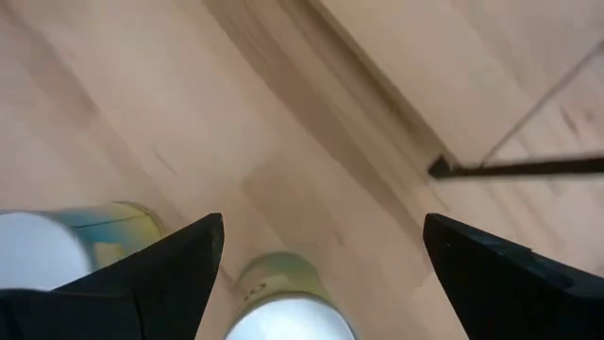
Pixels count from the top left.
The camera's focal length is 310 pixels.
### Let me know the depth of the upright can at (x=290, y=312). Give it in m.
about 0.120 meters

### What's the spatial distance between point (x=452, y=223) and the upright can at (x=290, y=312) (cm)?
about 6.9 centimeters

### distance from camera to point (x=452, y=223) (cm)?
about 9.6 centimeters

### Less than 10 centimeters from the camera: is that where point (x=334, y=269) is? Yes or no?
no

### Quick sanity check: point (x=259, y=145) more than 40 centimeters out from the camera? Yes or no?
no

